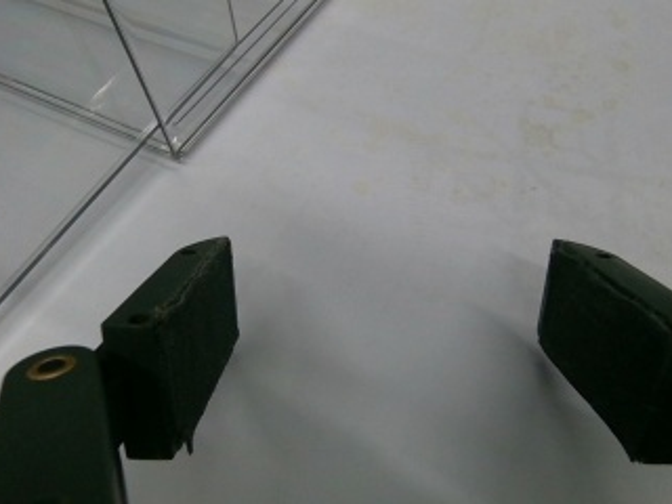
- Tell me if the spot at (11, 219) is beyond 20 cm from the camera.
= no
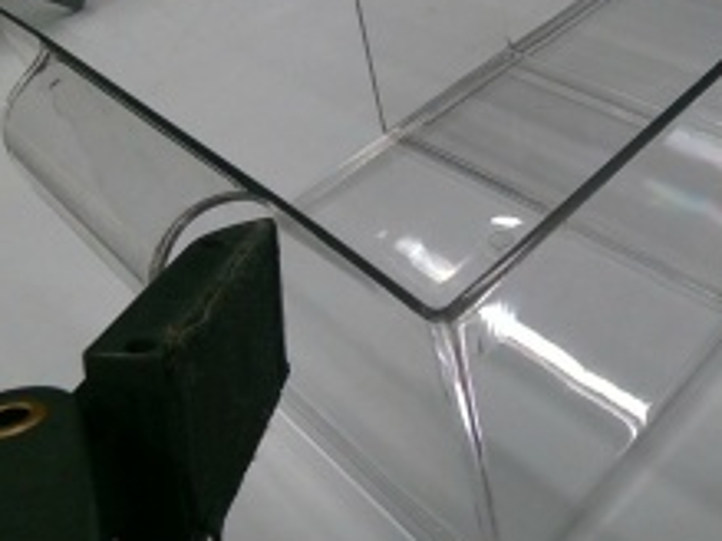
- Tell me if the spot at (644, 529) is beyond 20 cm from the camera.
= no
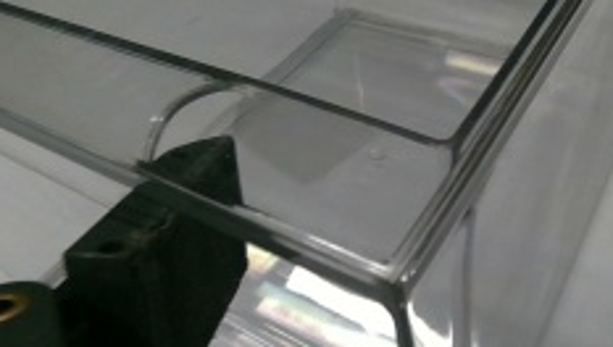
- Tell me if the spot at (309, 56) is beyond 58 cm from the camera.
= no
